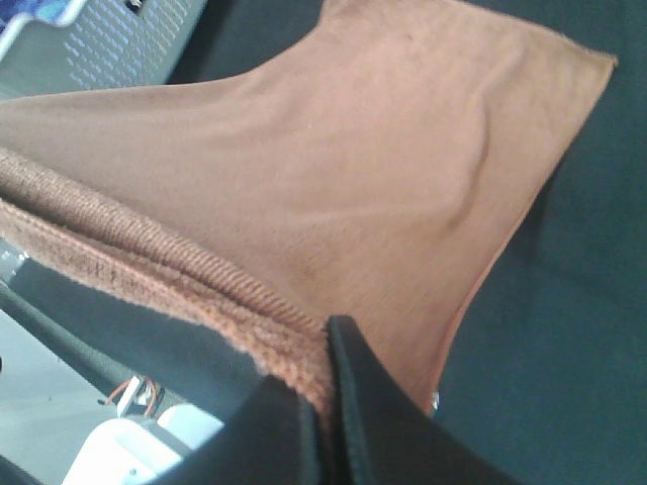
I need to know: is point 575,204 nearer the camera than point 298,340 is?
No

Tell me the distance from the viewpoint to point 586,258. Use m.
0.42 metres

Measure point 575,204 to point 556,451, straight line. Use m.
0.20 metres

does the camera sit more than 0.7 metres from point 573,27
No

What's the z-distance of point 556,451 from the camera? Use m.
0.40 metres

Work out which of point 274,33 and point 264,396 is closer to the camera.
Point 264,396

